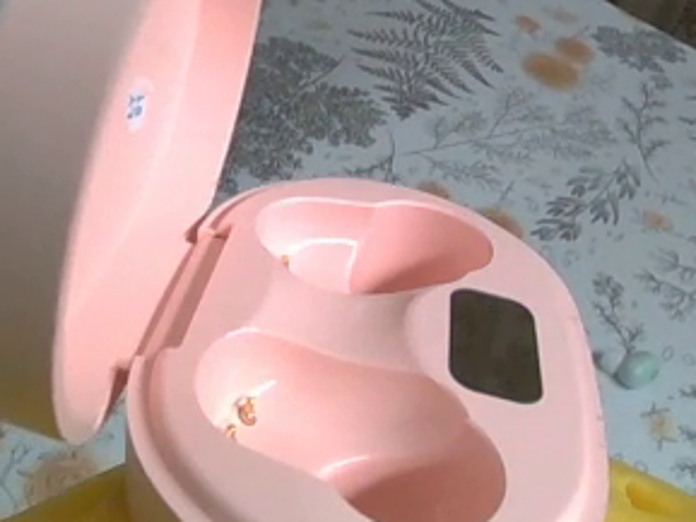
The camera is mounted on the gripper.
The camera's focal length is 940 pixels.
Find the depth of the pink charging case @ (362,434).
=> 8 centimetres
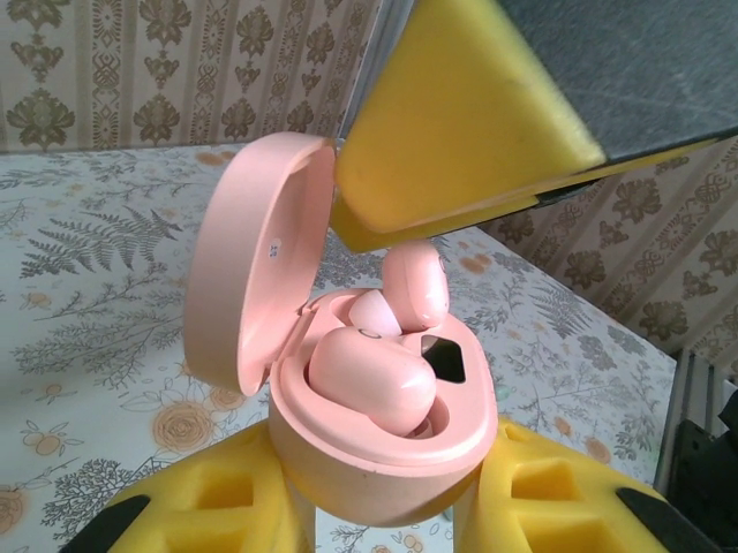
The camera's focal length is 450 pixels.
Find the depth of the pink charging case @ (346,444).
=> 6 centimetres
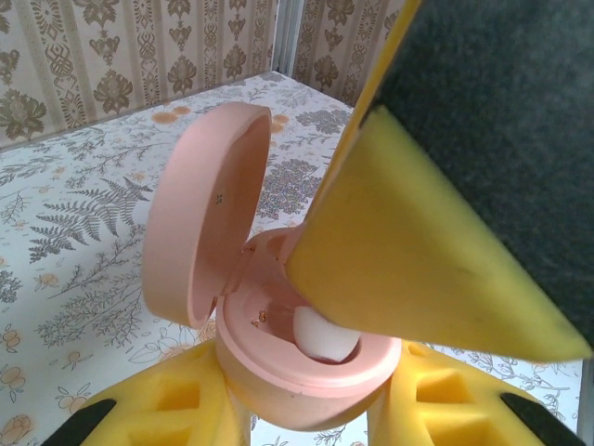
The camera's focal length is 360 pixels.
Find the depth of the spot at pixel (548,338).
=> 4 centimetres
